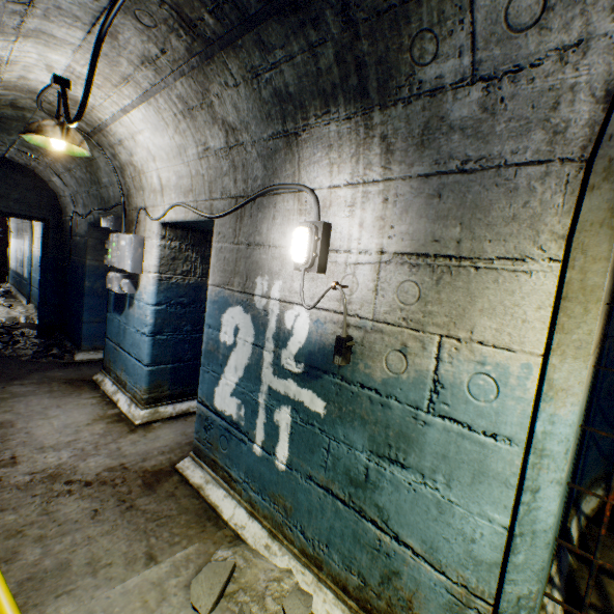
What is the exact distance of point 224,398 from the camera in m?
2.49

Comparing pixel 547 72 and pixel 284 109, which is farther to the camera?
pixel 284 109

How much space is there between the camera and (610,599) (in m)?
2.09

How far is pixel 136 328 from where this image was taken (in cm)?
370

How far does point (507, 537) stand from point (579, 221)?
116 centimetres

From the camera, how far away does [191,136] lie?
255cm

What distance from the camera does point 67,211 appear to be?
585 centimetres

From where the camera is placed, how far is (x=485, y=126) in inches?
49.4

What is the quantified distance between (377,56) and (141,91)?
6.41 ft

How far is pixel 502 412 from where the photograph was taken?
1.24 meters

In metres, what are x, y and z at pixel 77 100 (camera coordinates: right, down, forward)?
(-2.04, -1.84, 2.95)

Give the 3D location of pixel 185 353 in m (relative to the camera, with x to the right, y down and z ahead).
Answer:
(-1.40, 0.53, 3.80)

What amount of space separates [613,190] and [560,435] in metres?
0.84

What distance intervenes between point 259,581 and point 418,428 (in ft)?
4.28

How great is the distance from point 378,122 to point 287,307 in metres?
1.09

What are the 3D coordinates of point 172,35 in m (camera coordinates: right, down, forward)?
(-0.77, -1.54, 1.89)

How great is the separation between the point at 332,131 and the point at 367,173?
0.32 meters

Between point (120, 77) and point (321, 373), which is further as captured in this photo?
point (120, 77)

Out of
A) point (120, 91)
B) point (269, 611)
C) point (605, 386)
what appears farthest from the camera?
point (605, 386)

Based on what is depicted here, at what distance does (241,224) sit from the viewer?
239 centimetres

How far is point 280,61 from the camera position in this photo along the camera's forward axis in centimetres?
171

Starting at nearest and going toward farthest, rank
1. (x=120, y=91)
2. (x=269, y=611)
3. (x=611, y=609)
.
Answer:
(x=269, y=611), (x=611, y=609), (x=120, y=91)
